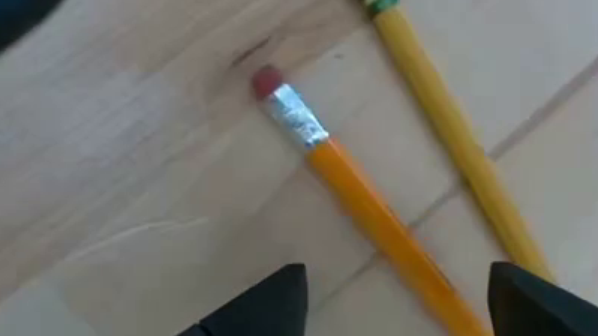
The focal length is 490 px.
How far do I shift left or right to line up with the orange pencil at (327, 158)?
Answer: left by 0.016 m
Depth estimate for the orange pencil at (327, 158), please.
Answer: roughly 0.108 m
